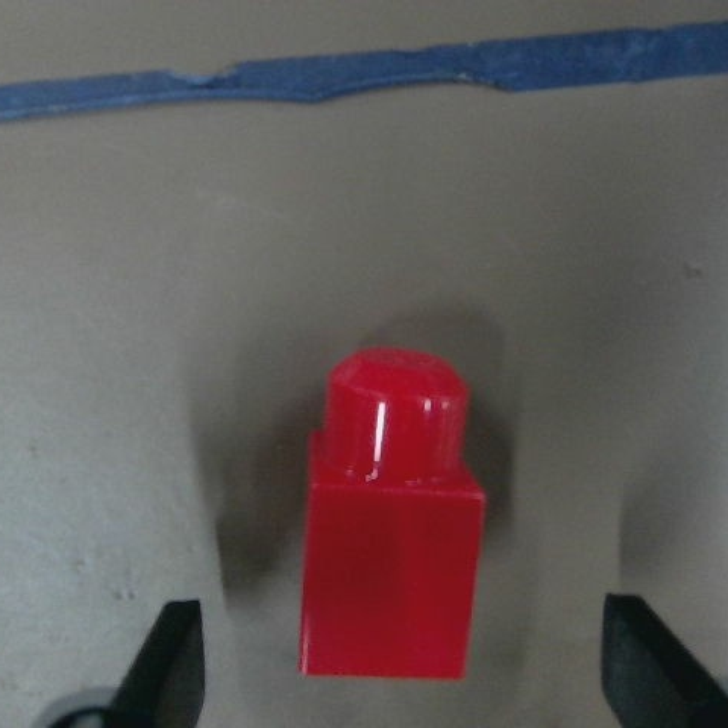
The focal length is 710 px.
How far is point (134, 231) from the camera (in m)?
0.140
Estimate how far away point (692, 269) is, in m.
0.149
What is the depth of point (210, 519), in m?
0.154
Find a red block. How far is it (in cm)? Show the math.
Position in the image: (396, 504)
Endpoints: (386, 675), (404, 351)
Size in the image = √((404 − 386)² + (675 − 351)²) = 324 px
Real size ≈ 6.0 cm
Depth = focal length × real size ÷ size in the image = 710 × 6.0 ÷ 324 = 13.1 cm
